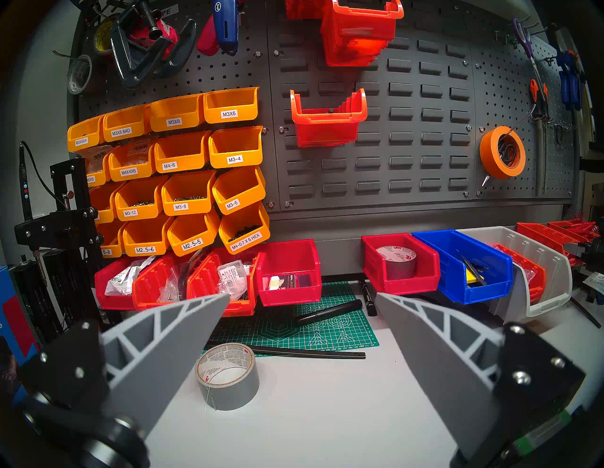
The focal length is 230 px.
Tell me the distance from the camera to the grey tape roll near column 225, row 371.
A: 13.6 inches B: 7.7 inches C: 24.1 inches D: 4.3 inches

A: 13.6 inches

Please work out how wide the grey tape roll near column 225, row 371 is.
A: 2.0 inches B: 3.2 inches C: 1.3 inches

B: 3.2 inches

